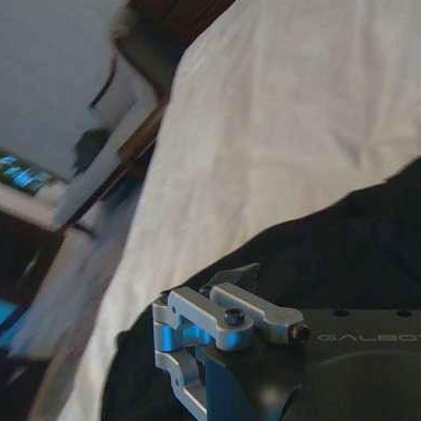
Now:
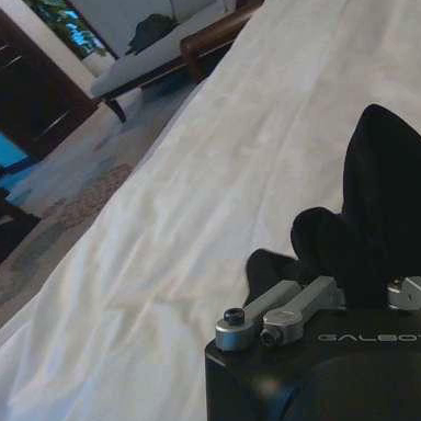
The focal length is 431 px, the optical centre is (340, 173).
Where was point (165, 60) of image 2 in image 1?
[112, 169]
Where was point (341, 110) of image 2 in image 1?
[232, 175]
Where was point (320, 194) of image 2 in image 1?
[227, 239]
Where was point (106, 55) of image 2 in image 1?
[57, 183]
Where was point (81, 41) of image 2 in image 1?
[28, 179]
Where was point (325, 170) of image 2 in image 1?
[229, 220]
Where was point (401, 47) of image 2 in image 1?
[260, 115]
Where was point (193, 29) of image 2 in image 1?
[127, 132]
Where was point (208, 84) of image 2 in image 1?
[147, 185]
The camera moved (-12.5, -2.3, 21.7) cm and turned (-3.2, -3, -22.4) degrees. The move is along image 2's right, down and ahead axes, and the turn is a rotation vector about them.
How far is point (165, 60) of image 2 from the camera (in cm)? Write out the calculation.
In image 1: (112, 169)
Lens distortion: small
With the camera's turn undone = (112, 169) rotated by (3.2, 3, 22.4) degrees = (161, 65)
Parallax in y = 65 - 60 = 5 px, too small to triangulate
Depth ≈ 319.5 cm
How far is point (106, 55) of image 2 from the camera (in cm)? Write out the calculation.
In image 1: (57, 183)
Lens distortion: small
With the camera's turn undone = (57, 183) rotated by (3.2, 3, 22.4) degrees = (107, 58)
Parallax in y = 58 - 55 = 3 px, too small to triangulate
Depth ≈ 487.5 cm
